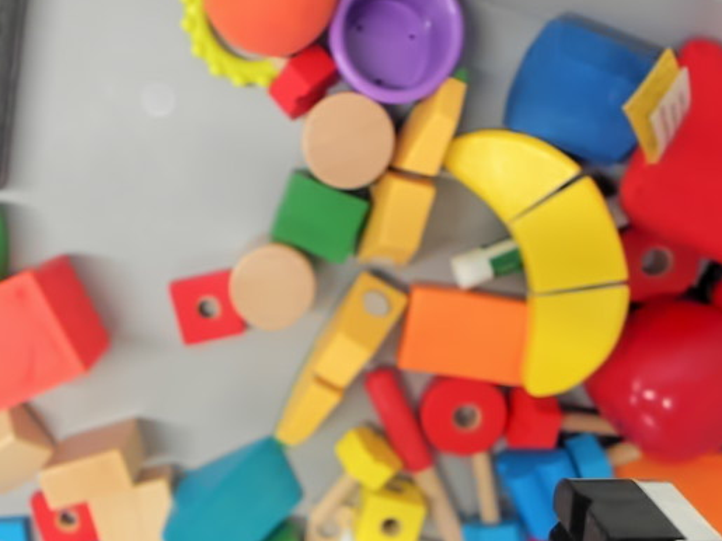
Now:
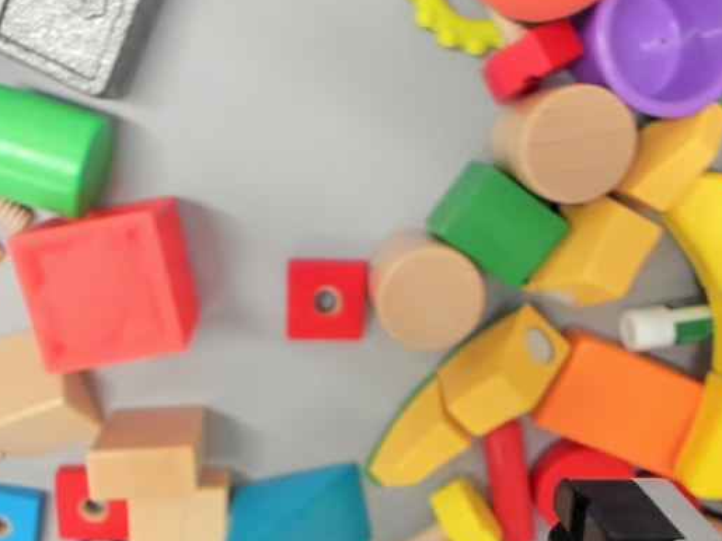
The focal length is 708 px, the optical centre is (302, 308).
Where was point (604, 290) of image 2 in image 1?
[401, 248]
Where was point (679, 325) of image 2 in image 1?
[492, 260]
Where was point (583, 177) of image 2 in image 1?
[360, 163]
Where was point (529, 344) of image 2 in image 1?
[367, 304]
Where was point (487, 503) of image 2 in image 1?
[386, 442]
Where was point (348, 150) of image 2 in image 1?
[192, 184]
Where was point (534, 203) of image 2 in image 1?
[334, 194]
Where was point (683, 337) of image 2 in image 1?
[499, 268]
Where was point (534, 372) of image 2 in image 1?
[373, 325]
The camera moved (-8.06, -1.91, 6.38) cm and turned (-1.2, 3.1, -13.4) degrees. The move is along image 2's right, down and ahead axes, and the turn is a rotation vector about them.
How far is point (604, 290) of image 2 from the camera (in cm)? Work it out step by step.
In image 1: (401, 248)
Lens distortion: small
Corrected for the turn = (401, 248) rotated by (1.2, -3.1, 13.4) degrees = (376, 254)
Shift in x = 376 - 604 = -228 px
Pixels from centre = 376 - 302 = 74 px
Depth = (focal length * move right - pixels from centre * move ahead) / shift = (708 * (-8.06) - 74 * 6.38) / (-228) = (-5706.48 - 472.12) / (-228) = -6178.6 / (-228) = 27.1 cm
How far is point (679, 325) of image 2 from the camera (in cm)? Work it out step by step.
In image 1: (492, 260)
Lens distortion: small
Corrected for the turn = (492, 260) rotated by (1.2, -3.1, 13.4) degrees = (460, 286)
Shift in x = 460 - 679 = -219 px
Pixels from centre = 460 - 302 = 158 px
Depth = (focal length * move right - pixels from centre * move ahead) / shift = (708 * (-8.06) - 158 * 6.38) / (-219) = (-5706.48 - 1008.04) / (-219) = -6714.52 / (-219) = 30.7 cm
